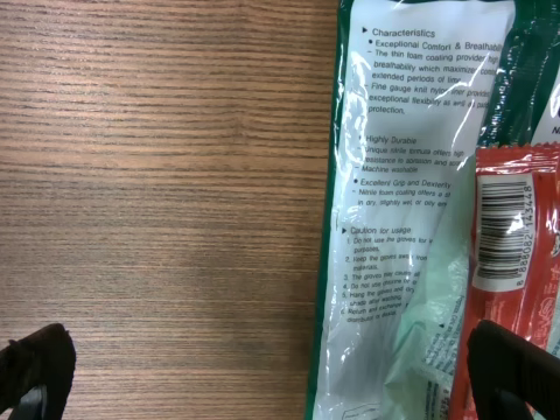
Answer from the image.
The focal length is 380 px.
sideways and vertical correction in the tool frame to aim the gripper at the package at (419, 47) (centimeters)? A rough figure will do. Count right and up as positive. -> (5, 7)
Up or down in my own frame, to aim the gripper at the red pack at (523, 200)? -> up
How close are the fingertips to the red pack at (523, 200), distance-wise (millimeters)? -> 76
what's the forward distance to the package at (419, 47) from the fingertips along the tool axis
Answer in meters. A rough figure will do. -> 0.06
